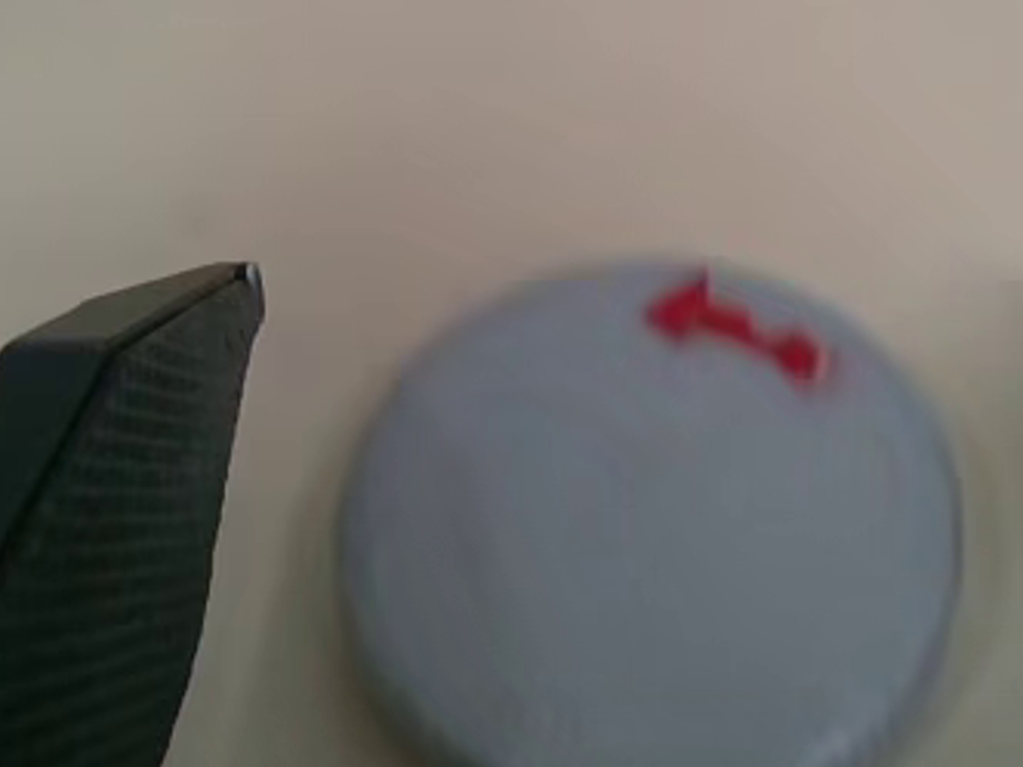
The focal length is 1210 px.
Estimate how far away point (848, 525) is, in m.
0.09
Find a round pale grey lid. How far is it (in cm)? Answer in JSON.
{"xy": [657, 549], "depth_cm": 9.3}
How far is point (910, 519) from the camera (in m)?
0.09
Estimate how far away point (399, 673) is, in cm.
8.8
